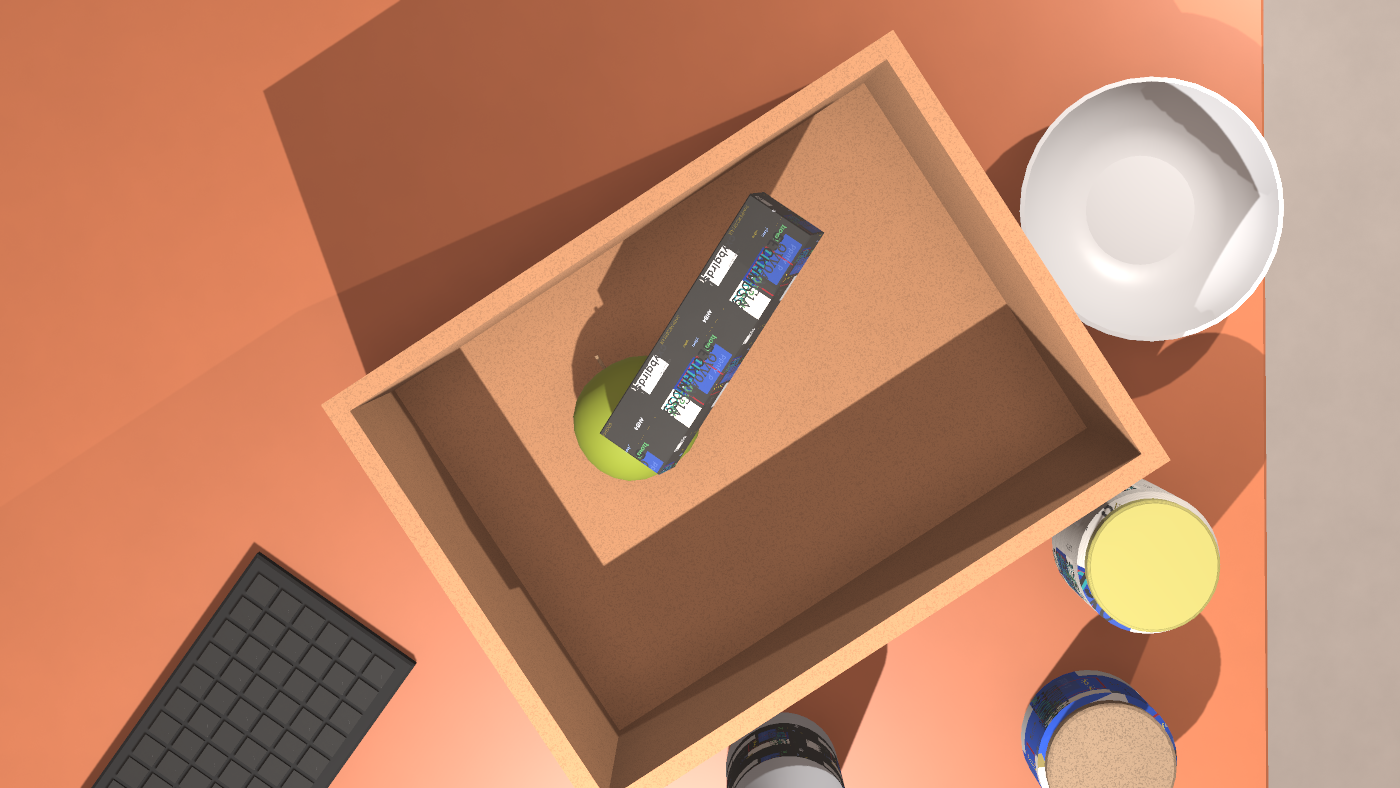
**Question:** Could you tell me how far apart the bowl located at (1153, 207) and the surface at (883, 138) really are? No need to be exact.
**Answer:** 0.2m

**Question:** Quick check: how far is the surface at (1359, 526) from the box located at (711, 332)? No need to be exact.
**Answer:** 1.3m

**Question:** Estimate how far from the lens the bowl located at (1153, 207) is. No need to be exact.
**Answer:** 1.7m

**Question:** Distance of the box located at (711, 332) from the lens? No need to be exact.
**Answer:** 1.6m

**Question:** When you look at this picture and think about how far things are from the camera, which would you say is nearer, the surface at (1359, 526) or the surface at (331, 649)?
**Answer:** The surface at (331, 649)

